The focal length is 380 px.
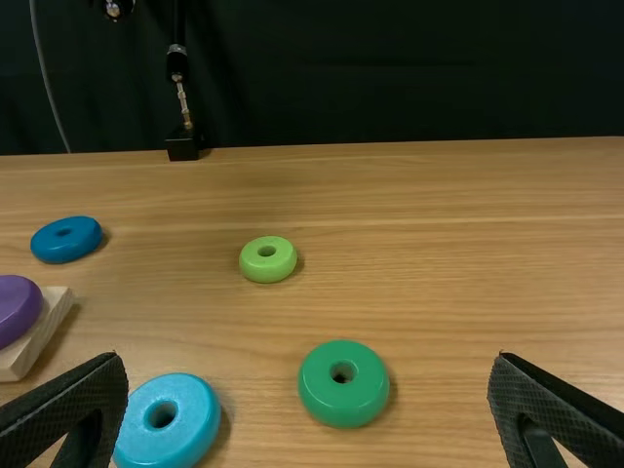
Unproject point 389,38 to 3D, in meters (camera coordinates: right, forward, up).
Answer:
(0.135, 0.604, 0.317)

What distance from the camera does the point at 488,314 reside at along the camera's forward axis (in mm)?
298

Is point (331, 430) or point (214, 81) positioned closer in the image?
point (331, 430)

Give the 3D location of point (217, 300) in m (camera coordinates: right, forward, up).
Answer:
(-0.076, 0.328, -0.056)

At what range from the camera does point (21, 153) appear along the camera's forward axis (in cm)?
75.3

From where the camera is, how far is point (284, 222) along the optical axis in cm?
42.5

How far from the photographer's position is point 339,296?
32.4 cm

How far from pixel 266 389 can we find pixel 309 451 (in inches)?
1.99

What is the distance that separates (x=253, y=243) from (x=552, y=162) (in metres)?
0.431

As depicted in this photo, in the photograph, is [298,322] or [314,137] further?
[314,137]

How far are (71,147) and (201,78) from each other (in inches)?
11.94

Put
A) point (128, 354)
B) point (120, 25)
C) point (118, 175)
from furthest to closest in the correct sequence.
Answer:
point (120, 25), point (118, 175), point (128, 354)

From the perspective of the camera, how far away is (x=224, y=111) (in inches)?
27.37

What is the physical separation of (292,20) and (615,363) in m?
0.604

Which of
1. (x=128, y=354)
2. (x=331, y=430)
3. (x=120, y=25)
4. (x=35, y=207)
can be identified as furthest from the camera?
(x=120, y=25)

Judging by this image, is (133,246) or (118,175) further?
(118,175)

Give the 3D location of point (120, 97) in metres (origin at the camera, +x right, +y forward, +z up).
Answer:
(-0.334, 0.677, 0.249)

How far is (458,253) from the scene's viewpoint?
0.364 m

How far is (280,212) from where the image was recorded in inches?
17.45

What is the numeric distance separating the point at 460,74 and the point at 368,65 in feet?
0.503

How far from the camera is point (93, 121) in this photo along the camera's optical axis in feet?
2.314

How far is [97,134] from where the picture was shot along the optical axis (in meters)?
0.718

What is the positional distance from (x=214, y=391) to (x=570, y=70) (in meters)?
0.703
